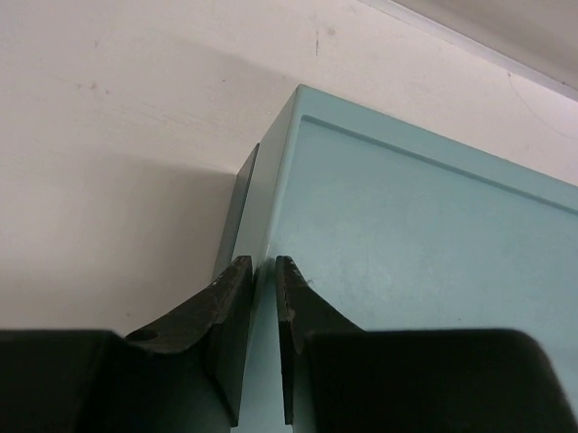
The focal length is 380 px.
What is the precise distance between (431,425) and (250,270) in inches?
4.26

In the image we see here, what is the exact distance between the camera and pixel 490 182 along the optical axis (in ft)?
0.657

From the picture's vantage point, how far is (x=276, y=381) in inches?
5.91

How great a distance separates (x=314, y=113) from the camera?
0.170m

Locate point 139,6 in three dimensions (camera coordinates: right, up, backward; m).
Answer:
(-0.126, 0.176, -0.318)

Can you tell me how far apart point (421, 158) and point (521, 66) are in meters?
0.347

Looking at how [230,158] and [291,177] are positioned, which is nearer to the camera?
[291,177]

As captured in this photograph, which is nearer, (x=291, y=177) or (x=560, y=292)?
(x=291, y=177)

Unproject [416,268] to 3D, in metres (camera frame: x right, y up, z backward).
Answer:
(0.061, -0.025, -0.183)

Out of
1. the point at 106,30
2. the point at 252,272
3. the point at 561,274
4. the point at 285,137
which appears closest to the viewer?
the point at 252,272

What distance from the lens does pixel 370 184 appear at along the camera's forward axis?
0.180 metres

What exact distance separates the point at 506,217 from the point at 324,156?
0.352ft

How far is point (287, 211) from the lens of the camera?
6.49 inches

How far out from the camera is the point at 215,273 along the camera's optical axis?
29.7 cm

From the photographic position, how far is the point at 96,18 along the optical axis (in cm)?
30.7

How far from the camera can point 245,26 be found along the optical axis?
1.126ft

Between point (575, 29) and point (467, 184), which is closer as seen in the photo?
point (467, 184)

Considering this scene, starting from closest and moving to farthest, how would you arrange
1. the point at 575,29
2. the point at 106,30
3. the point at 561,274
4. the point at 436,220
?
the point at 436,220, the point at 561,274, the point at 106,30, the point at 575,29

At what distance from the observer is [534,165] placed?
1.373 feet

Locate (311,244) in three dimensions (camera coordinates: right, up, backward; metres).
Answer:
(0.010, -0.012, -0.167)

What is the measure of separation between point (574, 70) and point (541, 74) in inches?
1.56

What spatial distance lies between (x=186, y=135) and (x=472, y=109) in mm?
295

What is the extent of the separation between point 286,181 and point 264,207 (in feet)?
0.057
